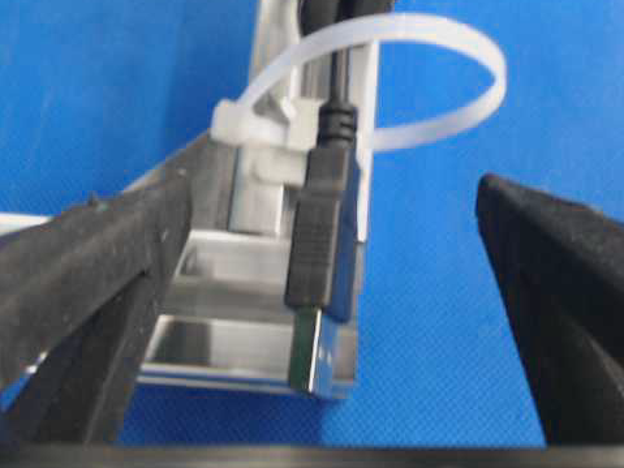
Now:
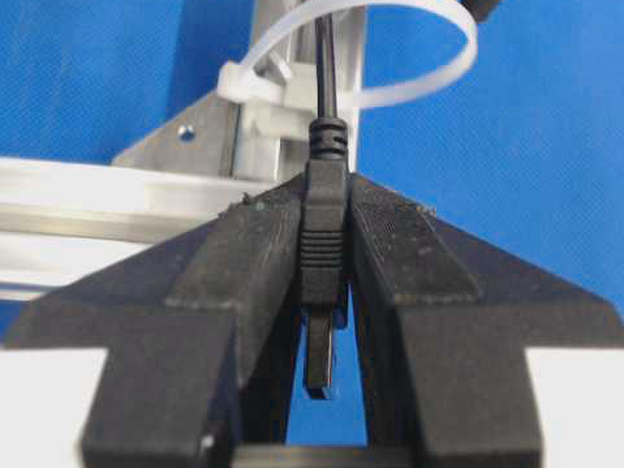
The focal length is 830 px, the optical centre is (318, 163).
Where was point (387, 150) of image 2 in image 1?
[404, 192]
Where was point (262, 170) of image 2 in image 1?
[263, 222]
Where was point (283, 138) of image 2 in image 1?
[286, 186]
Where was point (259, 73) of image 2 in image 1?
[259, 112]
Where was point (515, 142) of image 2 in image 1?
[546, 183]
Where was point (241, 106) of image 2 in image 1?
[239, 149]
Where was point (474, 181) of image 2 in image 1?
hidden
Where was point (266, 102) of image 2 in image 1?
[266, 144]
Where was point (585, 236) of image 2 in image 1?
out of view
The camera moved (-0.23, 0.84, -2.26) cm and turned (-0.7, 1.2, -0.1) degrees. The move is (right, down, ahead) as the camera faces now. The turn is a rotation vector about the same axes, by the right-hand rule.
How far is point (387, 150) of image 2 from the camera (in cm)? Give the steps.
In image 1: (404, 192)
Lens distortion: small
With the camera's turn undone = (404, 192) rotated by (0.7, -1.2, 0.1) degrees = (386, 182)
Disparity in y = 182 - 150 = 32 px
Pixels from centre = 182 - 163 = 19 px
Depth = (focal length * move down - pixels from centre * move ahead) / disparity = (830 * 0.84 - 19 * (-2.26)) / 32 = (697.2 - (-42.94)) / 32 = 740.14 / 32 = 23.1 cm
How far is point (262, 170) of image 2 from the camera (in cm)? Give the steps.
In image 1: (263, 222)
Lens distortion: small
With the camera's turn undone = (263, 222) rotated by (0.7, -1.2, 0.1) degrees = (245, 212)
Disparity in y = 212 - 170 = 42 px
Pixels from centre = 212 - 163 = 49 px
Depth = (focal length * move down - pixels from centre * move ahead) / disparity = (830 * 0.84 - 49 * (-2.26)) / 42 = (697.2 - (-110.74)) / 42 = 807.94 / 42 = 19.2 cm
